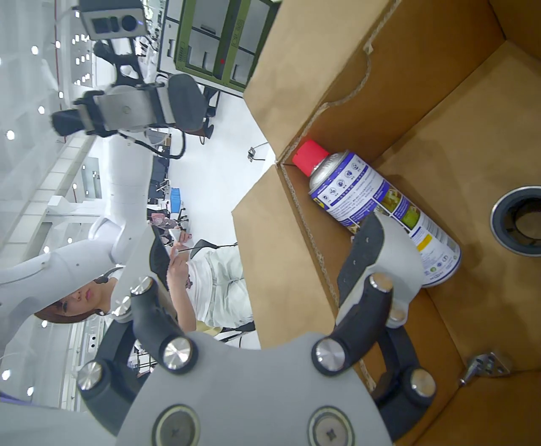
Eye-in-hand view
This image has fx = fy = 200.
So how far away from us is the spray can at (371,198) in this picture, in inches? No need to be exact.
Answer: 7 in
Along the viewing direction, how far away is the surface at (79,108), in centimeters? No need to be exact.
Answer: 19 cm
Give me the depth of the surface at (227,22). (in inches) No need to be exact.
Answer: 50 in
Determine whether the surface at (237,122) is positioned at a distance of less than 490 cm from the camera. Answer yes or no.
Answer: Yes
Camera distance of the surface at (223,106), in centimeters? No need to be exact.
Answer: 266 cm
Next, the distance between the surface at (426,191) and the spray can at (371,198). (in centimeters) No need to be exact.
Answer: 11 cm
